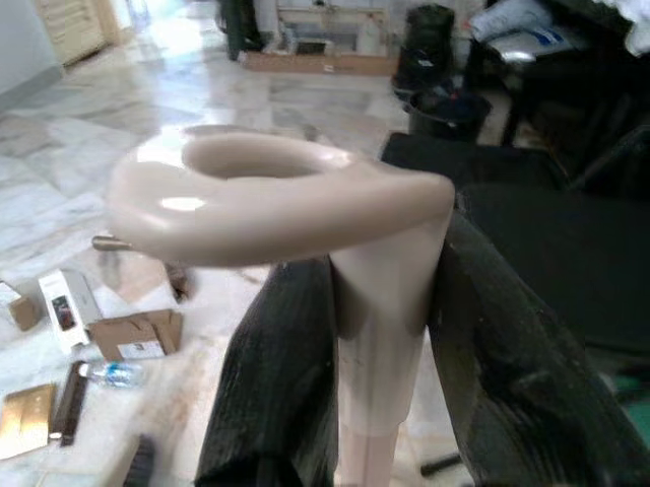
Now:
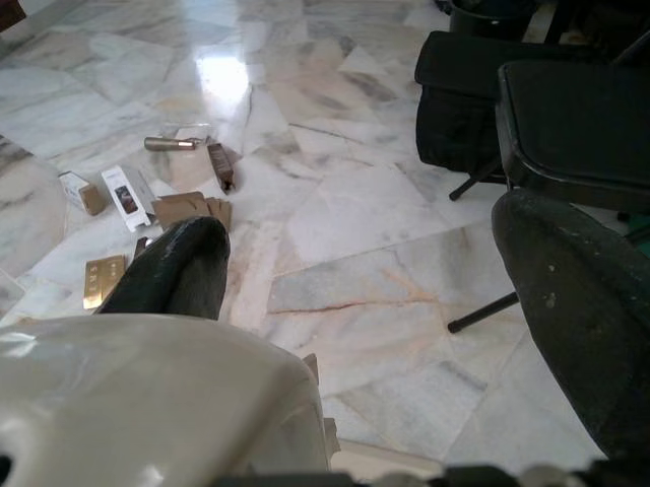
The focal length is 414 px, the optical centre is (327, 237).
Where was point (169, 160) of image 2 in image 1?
[118, 262]
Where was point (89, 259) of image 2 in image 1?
[11, 390]
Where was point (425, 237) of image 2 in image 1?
hidden
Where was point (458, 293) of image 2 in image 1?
[429, 425]
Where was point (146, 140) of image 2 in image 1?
[95, 239]
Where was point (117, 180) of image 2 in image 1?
[56, 288]
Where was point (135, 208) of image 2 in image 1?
[73, 324]
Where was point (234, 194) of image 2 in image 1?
[186, 303]
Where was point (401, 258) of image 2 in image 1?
hidden
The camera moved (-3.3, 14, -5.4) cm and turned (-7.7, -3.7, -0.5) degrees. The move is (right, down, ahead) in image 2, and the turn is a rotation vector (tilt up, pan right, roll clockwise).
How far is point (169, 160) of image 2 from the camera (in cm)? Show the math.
Same point in image 1: (118, 262)
Lens distortion: small
Without the rotation = (118, 262) rotated by (7.7, 3.7, 0.5) degrees = (150, 205)
Disparity in y = 205 - 160 = 45 px
Pixels from centre = 205 - 237 = -32 px
Depth = (focal length · move down - pixels from centre · move ahead) / disparity = (414 · 14 - (-32) · (-5.4)) / 45 = (5796 - 172.8) / 45 = 5623.2 / 45 = 125.0 cm
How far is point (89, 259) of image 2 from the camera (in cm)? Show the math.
Same point in image 1: (11, 390)
Lens distortion: small
Without the rotation = (11, 390) rotated by (7.7, 3.7, 0.5) degrees = (61, 322)
Disparity in y = 322 - 259 = 63 px
Pixels from centre = 322 - 237 = 85 px
Depth = (focal length · move down - pixels from centre · move ahead) / disparity = (414 · 14 - 85 · (-5.4)) / 63 = (5796 - (-459)) / 63 = 6255 / 63 = 99.3 cm
